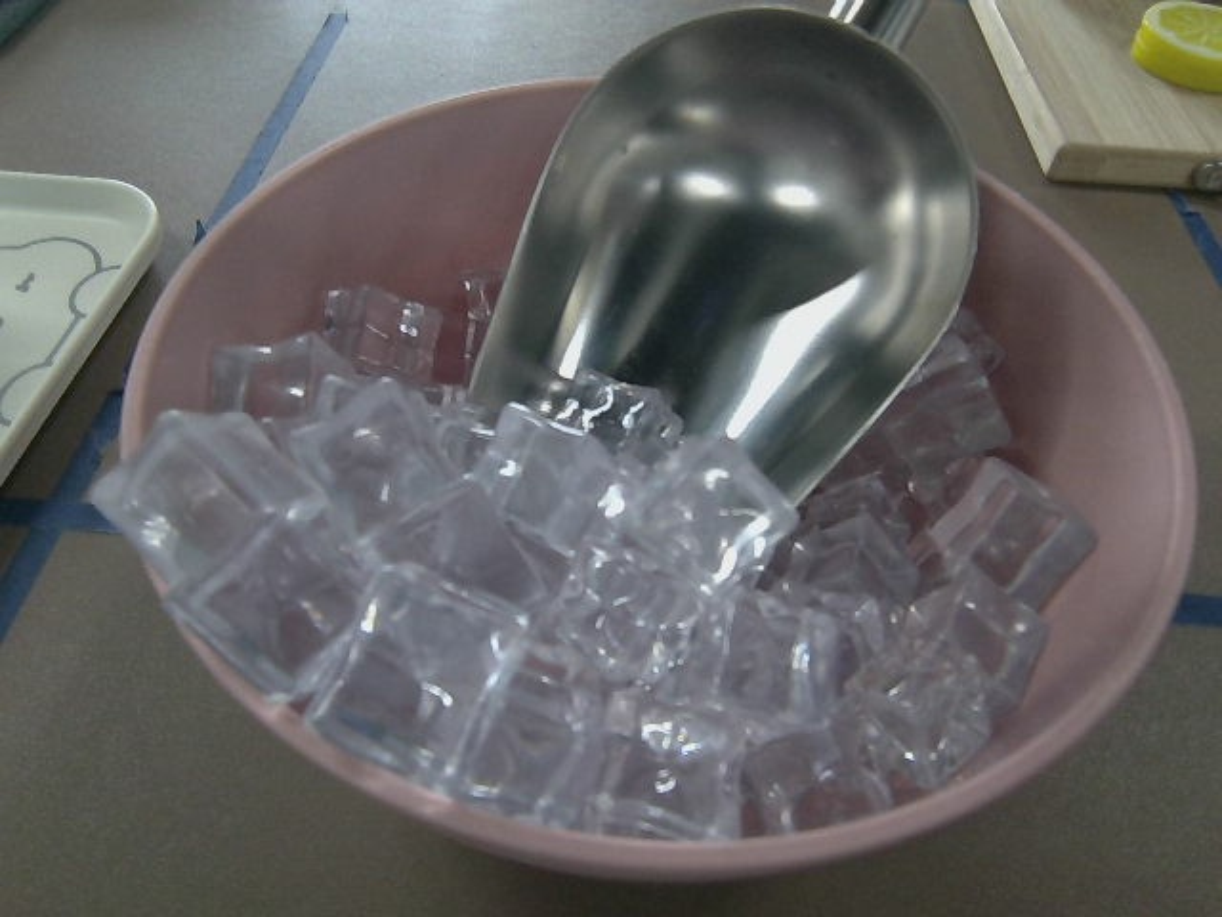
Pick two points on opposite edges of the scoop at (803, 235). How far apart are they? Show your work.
Actual size ≈ 10.1 cm
Edges: (551, 157), (965, 286)
Apparent size = √((965 − 551)² + (286 − 157)²) = 434 px
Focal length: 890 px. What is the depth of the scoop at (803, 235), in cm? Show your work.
Depth = focal length × actual size / apparent size = 890 × 10.1 / 434 = 20.7 cm
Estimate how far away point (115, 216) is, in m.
0.340
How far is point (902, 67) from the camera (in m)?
0.201
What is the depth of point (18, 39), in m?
0.435
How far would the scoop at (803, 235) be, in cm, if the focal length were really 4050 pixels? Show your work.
Depth = focal length × actual size / apparent size = 4050 × 10.1 / 434 = 94.3 cm
